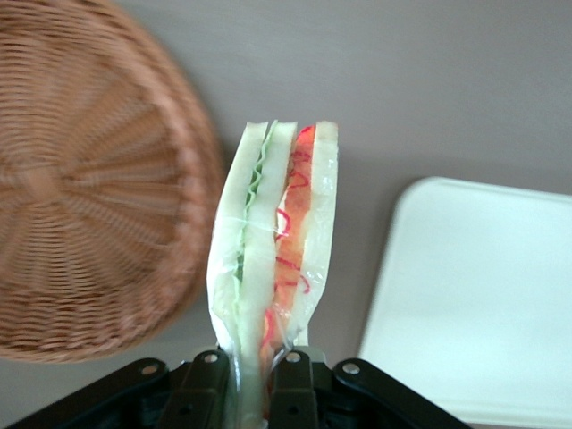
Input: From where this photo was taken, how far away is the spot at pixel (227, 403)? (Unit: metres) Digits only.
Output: 0.12
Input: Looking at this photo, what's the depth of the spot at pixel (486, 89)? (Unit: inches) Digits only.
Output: 11
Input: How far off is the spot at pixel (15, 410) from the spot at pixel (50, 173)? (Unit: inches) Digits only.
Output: 11
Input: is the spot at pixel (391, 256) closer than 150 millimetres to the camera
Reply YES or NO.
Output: NO.
